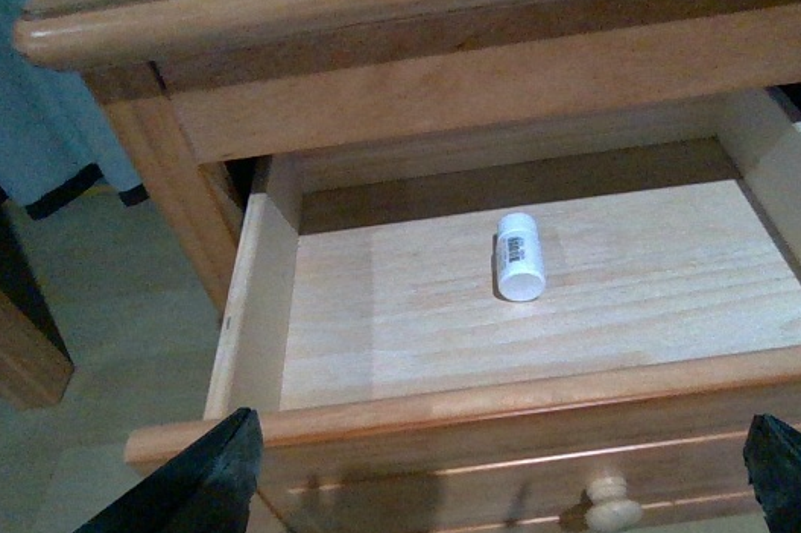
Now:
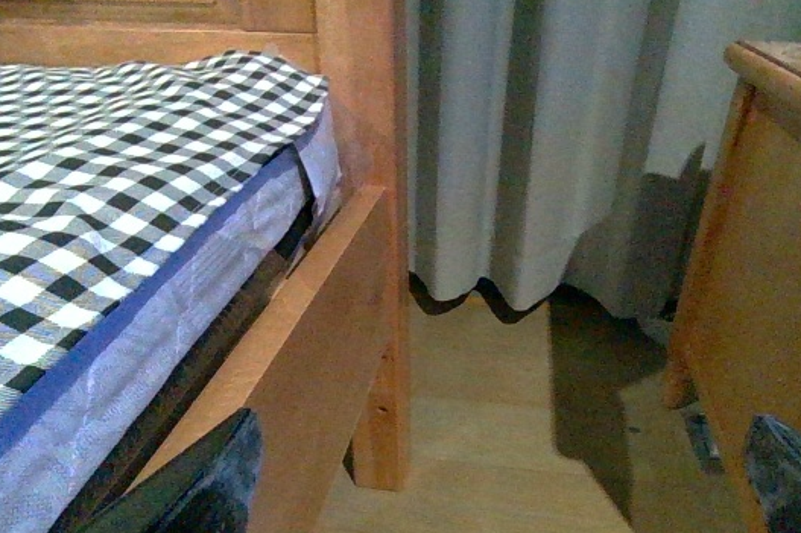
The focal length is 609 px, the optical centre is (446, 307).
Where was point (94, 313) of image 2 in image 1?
out of view
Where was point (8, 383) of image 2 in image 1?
out of view
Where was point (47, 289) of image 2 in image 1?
out of view
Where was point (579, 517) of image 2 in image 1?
hidden
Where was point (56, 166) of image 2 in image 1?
out of view
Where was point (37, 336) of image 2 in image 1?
out of view
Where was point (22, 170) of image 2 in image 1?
out of view
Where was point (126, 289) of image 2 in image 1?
out of view
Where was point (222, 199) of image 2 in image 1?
out of view
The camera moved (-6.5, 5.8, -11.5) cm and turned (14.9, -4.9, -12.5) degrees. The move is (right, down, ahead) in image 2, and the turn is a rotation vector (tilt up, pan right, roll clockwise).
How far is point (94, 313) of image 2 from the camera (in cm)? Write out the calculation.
Same point in image 1: out of view, so can't triangulate
Depth ≈ 21.4 cm
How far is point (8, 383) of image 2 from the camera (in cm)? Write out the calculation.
Same point in image 1: out of view, so can't triangulate
Depth ≈ 18.4 cm
